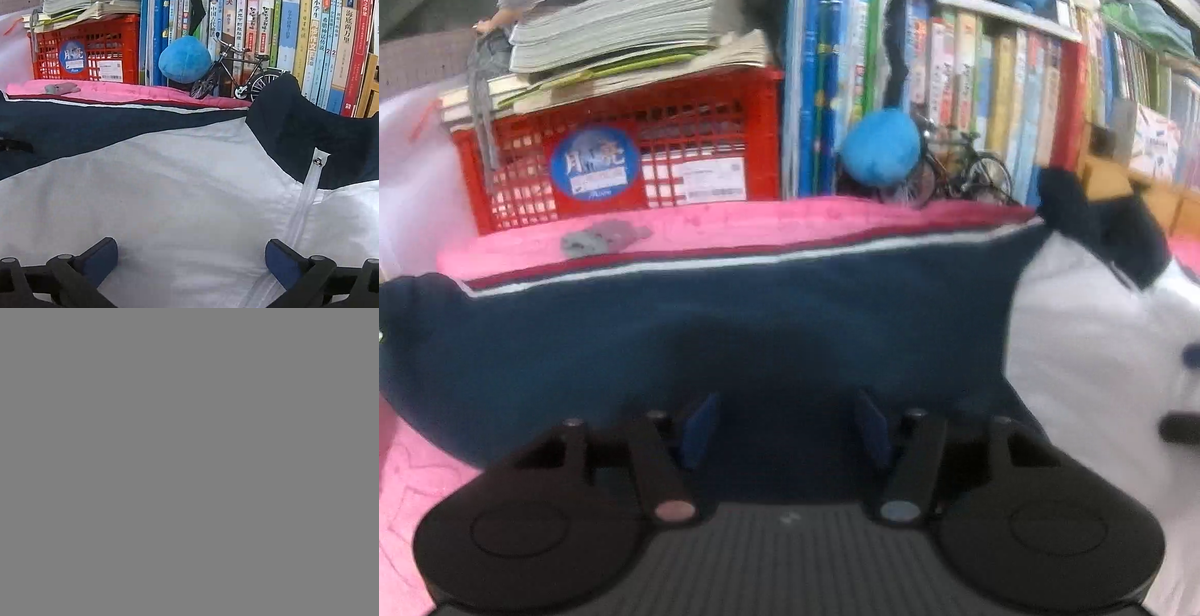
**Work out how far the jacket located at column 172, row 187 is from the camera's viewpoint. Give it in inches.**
about 7.6 in

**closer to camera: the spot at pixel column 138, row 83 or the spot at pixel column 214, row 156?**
the spot at pixel column 214, row 156

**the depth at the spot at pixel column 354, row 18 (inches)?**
about 10.9 in

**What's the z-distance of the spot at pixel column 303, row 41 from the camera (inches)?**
about 13.5 in

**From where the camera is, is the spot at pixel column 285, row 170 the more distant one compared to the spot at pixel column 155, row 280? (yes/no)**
yes

